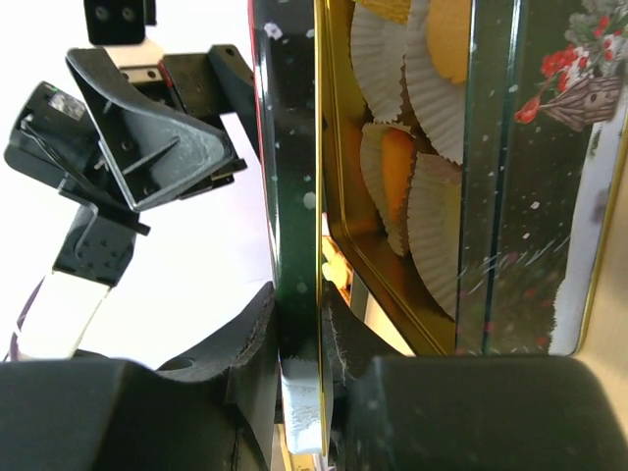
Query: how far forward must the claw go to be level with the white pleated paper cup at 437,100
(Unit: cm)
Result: 7.5 cm
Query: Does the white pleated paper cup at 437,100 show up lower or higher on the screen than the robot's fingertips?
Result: higher
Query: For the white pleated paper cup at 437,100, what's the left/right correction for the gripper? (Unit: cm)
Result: 5.9 cm to the right
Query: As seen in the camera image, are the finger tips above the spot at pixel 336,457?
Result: yes
